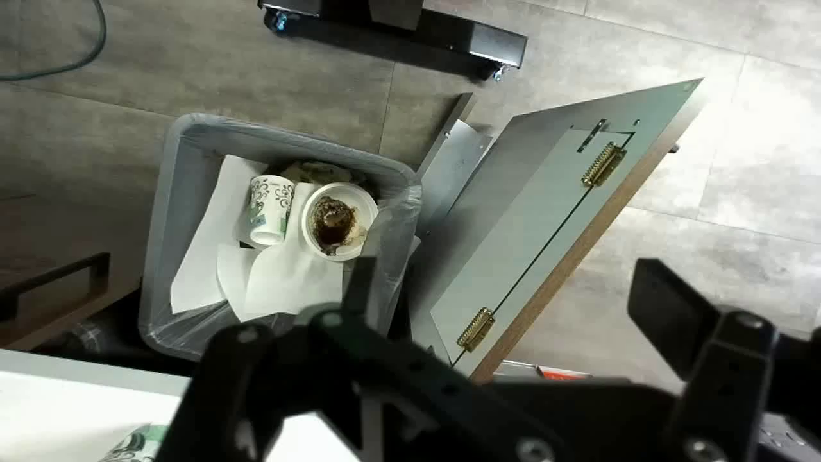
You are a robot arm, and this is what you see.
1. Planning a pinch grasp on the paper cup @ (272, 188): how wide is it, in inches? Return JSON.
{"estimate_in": 2.9}
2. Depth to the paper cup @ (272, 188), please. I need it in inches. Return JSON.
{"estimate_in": 35.0}
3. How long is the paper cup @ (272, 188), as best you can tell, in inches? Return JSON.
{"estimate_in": 5.2}
